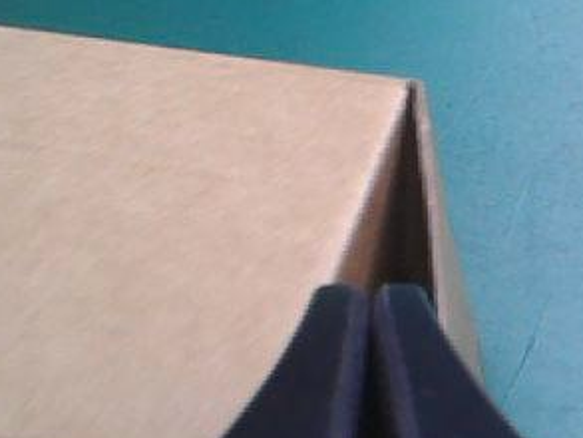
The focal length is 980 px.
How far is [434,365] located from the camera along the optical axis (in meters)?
0.099

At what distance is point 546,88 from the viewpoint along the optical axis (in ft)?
1.345

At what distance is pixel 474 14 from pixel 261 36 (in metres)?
0.100

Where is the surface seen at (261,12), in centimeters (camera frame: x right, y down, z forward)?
(-1.5, -9.8, 46.1)

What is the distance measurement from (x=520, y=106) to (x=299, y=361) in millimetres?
331

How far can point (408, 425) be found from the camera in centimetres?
8.9

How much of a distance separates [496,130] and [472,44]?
1.73 inches

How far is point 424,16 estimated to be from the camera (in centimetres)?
43.8

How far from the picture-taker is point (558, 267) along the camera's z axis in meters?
0.383

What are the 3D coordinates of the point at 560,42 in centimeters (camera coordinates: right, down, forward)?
(11.7, -7.6, 41.6)

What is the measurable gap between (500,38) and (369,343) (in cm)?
34.1

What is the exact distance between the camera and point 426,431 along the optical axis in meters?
0.088

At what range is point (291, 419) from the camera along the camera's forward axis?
3.53 inches

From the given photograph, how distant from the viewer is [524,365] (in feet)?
1.224

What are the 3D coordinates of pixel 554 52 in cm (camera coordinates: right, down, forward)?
(11.4, -7.1, 41.5)

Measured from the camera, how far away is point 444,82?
0.423 metres
